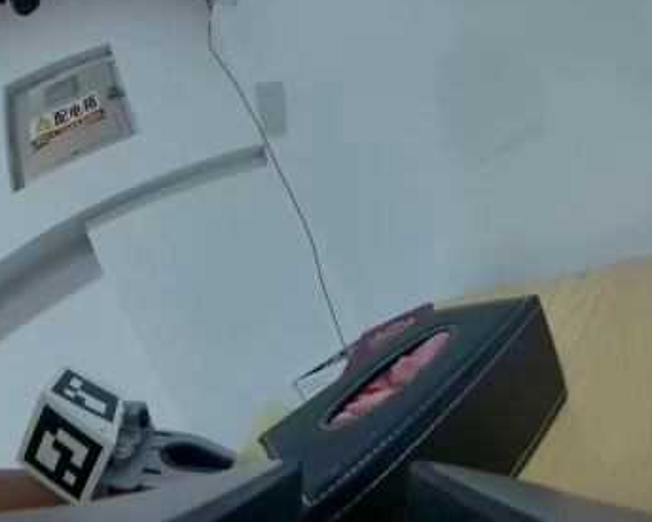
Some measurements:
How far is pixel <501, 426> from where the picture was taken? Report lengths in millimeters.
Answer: 134 mm
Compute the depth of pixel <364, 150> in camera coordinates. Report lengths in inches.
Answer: 31.2 in
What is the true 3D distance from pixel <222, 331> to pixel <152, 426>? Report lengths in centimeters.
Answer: 69.0 cm
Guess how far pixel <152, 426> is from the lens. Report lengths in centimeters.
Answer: 21.9 cm
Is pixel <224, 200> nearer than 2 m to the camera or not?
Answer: yep
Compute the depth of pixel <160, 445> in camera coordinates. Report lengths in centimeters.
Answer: 20.4 cm
